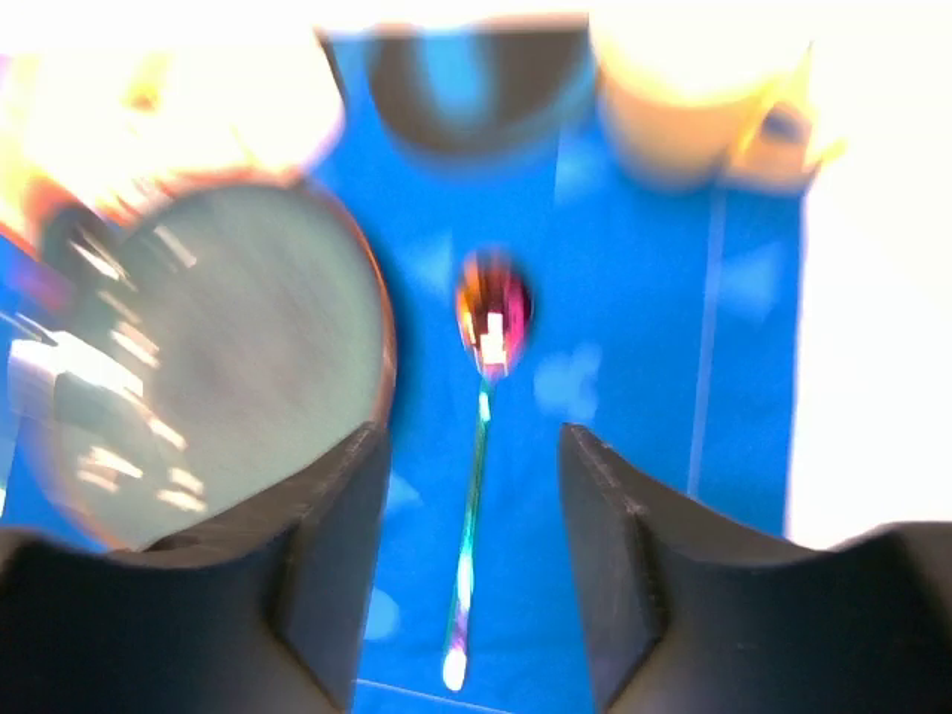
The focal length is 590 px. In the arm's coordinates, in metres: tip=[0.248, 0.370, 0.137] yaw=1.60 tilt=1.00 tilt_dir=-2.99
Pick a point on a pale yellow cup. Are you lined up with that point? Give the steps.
Pale yellow cup: at (684, 104)
Spot straight below the gripper: (531, 435)
Gap right in the image ≈ 0.068 m
Gap up in the image ≈ 0.122 m
Image right, in the arm's axes = (cos(yaw), sin(yaw)) = (cos(1.60), sin(1.60)) = (-0.029, 1.000)
Image up, in the arm's axes = (-sin(yaw), cos(yaw)) = (-1.000, -0.029)
Move = gap right × image right + gap up × image up = 0.068 × (-0.029, 1.000) + 0.122 × (-1.000, -0.029) = (-0.124, 0.064) m
Goal = tip + move = (0.248, 0.370) + (-0.124, 0.064) = (0.124, 0.434) m
Distance to move = √((-0.124)² + 0.064²) = 0.140 m
Lined up (within 0.02 m)? 0.140 ≥ 0.02, so no
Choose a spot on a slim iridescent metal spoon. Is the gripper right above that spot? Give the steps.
Slim iridescent metal spoon: at (473, 507)
Spot straight below the gripper: (531, 435)
Gap right in the image ≈ -0.028 m
Gap up in the image ≈ -0.034 m
Image right, in the arm's axes = (cos(yaw), sin(yaw)) = (cos(1.60), sin(1.60)) = (-0.029, 1.000)
Image up, in the arm's axes = (-sin(yaw), cos(yaw)) = (-1.000, -0.029)
Move = gap right × image right + gap up × image up = -0.028 × (-0.029, 1.000) + (-0.034) × (-1.000, -0.029) = (0.035, -0.027) m
Goal = tip + move = (0.248, 0.370) + (0.035, -0.027) = (0.283, 0.343) m
Distance to move = √(0.035² + (-0.027)²) = 0.044 m
Lined up (within 0.02 m)? 0.044 ≥ 0.02, so no
